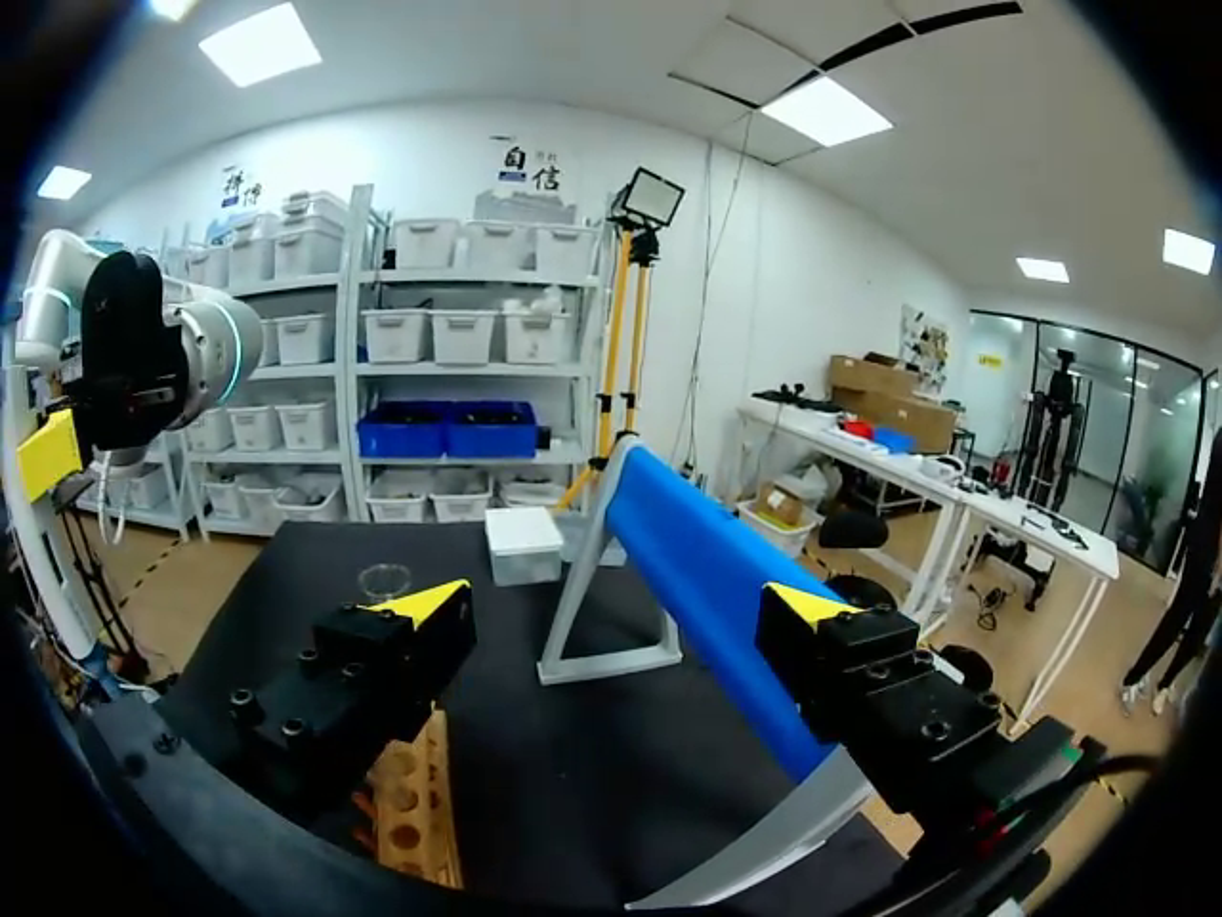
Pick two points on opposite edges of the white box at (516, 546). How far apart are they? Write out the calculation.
Physical size ≈ 10.8 cm
Edges: (487, 546), (564, 546)
Size in the image = 564 − 487 = 77 px
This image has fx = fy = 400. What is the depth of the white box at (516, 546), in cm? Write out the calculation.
Distance from the camera = focal length × physical size ÷ size in the image = 400 × 10.8 ÷ 77 = 56.1 cm
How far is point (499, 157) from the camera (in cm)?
184.7
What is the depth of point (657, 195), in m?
1.45
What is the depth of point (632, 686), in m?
0.38
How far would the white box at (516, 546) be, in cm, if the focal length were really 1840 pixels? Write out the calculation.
Distance from the camera = focal length × physical size ÷ size in the image = 1840 × 10.8 ÷ 77 = 258.1 cm
